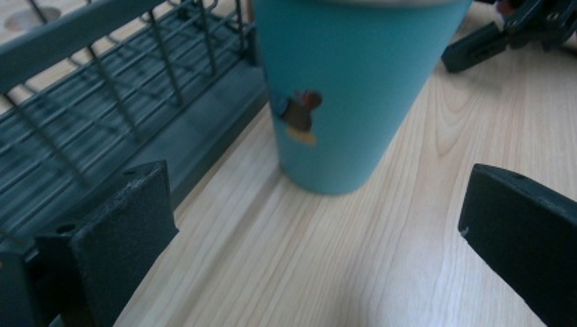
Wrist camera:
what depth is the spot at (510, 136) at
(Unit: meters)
About 0.197 m.
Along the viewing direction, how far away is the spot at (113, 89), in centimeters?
13.5 cm.
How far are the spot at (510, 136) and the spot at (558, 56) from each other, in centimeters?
12.6 cm
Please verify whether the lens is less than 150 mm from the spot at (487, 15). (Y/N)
N
